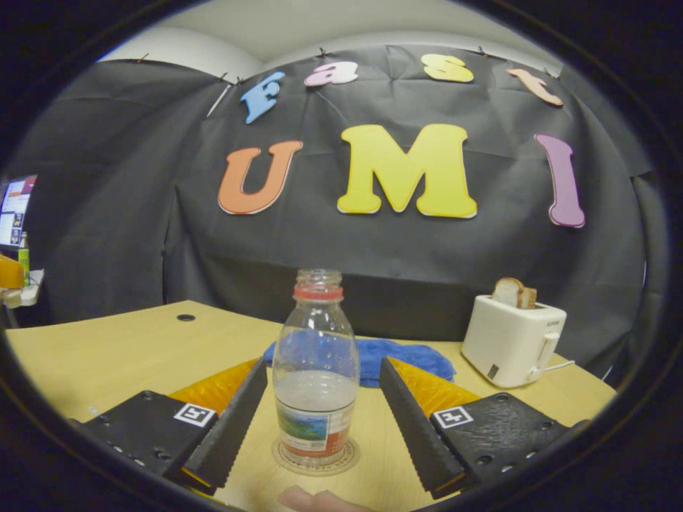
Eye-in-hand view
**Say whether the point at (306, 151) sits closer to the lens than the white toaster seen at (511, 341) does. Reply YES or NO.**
NO

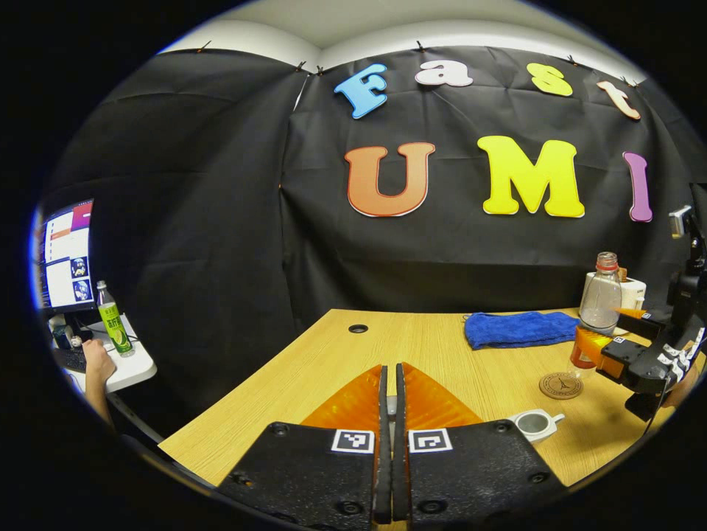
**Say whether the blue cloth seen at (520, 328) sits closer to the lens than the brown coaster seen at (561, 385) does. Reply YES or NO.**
NO

